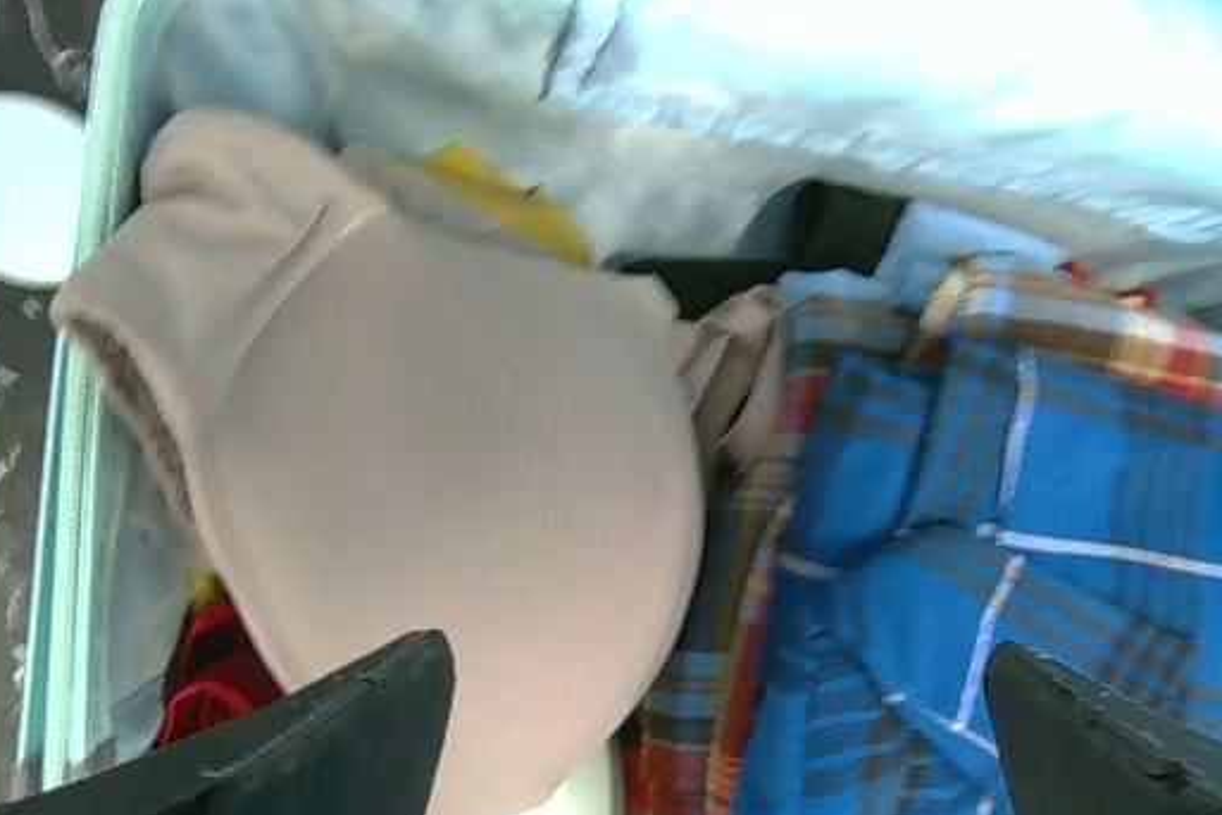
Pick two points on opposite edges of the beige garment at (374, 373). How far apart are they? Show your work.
Physical span ≈ 16.1 cm
Edge pixels: (164, 131), (646, 685)
Span in the image = √((646 - 164)² + (685 - 131)²) = 734 px
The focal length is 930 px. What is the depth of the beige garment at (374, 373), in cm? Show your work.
Depth = focal length × physical span / span in the image = 930 × 16.1 / 734 = 20.4 cm
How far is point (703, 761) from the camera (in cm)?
28.1
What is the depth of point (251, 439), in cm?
18.5
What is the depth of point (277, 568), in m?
0.193
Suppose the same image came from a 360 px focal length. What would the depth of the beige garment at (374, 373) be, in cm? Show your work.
Depth = focal length × physical span / span in the image = 360 × 16.1 / 734 = 7.9 cm
